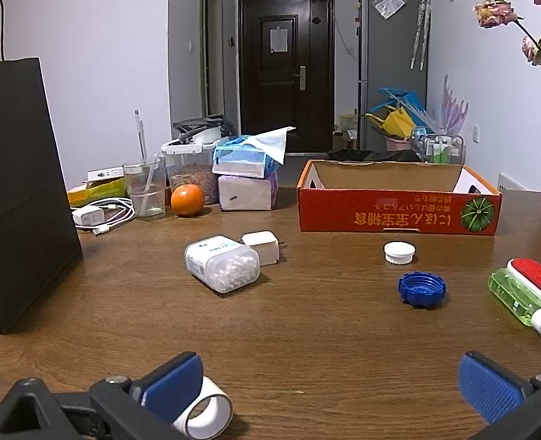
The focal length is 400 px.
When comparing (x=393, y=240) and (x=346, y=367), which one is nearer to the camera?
(x=346, y=367)

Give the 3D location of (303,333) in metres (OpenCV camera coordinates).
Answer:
(0.031, 0.112, 0.388)

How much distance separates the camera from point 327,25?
14.777ft

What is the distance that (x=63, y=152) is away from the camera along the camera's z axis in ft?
9.987

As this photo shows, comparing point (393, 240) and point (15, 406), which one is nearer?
point (15, 406)

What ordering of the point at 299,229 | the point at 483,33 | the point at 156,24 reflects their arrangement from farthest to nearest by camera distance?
the point at 156,24 > the point at 483,33 > the point at 299,229

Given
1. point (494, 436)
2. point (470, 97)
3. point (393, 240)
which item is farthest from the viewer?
point (470, 97)

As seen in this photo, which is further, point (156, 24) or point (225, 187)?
point (156, 24)

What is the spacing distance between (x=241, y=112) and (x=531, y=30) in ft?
13.291

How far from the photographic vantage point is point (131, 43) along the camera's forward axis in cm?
272.4

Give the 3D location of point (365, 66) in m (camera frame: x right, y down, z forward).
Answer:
(0.730, -1.261, 3.044)

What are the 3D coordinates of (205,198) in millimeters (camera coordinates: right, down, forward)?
(-131, -44, 799)

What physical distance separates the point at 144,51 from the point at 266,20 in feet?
7.704

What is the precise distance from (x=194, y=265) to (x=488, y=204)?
44.7 cm

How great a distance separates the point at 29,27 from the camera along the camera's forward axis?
8.920 feet

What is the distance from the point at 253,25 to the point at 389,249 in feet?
15.731

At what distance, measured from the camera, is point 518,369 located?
296mm

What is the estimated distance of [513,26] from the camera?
4.544 ft

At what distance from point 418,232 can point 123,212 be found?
568 millimetres

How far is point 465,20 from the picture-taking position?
1.991m

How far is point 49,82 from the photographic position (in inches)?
112.56

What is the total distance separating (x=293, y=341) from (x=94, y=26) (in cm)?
317.9

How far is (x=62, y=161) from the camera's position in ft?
10.074
